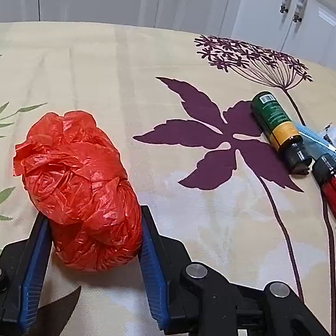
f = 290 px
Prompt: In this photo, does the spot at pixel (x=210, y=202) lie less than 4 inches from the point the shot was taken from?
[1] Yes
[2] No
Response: [2] No

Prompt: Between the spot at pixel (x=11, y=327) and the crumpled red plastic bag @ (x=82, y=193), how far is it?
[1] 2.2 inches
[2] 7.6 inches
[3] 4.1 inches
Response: [1] 2.2 inches

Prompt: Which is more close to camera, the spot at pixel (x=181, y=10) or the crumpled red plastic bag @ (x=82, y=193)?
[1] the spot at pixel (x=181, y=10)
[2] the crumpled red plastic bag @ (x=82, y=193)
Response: [2] the crumpled red plastic bag @ (x=82, y=193)

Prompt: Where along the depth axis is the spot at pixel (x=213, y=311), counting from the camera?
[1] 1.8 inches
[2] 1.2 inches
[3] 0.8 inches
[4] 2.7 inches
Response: [4] 2.7 inches

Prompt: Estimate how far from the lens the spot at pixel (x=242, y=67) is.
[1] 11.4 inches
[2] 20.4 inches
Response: [1] 11.4 inches

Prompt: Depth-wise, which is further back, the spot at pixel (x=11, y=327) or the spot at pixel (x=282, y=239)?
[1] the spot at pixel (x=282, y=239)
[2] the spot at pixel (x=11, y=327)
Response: [1] the spot at pixel (x=282, y=239)

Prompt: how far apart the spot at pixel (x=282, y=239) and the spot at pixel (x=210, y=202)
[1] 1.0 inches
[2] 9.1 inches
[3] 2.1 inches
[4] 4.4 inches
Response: [3] 2.1 inches

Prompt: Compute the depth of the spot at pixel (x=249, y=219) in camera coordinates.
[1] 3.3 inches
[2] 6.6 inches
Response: [2] 6.6 inches

